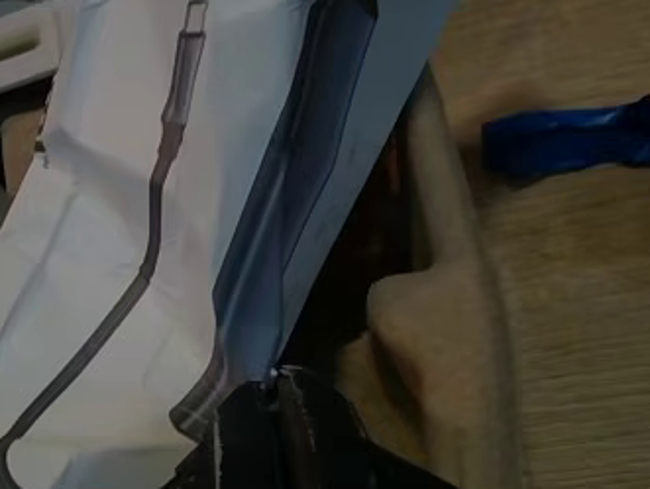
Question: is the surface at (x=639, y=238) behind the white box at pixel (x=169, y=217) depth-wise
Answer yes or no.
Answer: yes

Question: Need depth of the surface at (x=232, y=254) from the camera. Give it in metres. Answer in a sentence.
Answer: The surface at (x=232, y=254) sits about 0.112 metres away.

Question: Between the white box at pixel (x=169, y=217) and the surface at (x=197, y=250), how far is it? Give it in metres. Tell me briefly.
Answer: Around 0.008 metres, point to point.

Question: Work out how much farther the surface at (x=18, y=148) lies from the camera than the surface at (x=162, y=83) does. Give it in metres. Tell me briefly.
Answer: 0.075 metres behind.

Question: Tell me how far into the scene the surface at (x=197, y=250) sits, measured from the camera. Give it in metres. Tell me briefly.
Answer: 0.113 metres, roughly.

